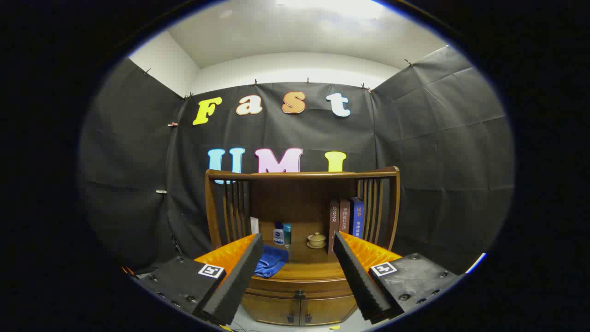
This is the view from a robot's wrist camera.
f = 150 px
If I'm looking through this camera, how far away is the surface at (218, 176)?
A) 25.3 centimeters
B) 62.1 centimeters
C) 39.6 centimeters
C) 39.6 centimeters
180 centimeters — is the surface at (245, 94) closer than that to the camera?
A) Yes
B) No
A) Yes
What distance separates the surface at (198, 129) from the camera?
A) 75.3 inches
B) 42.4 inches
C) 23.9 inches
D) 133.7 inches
B) 42.4 inches
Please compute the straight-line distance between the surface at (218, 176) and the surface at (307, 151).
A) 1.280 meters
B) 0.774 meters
B) 0.774 meters
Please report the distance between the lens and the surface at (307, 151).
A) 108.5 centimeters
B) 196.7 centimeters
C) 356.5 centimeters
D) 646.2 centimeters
A) 108.5 centimeters
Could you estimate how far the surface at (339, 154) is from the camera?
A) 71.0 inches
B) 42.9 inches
B) 42.9 inches
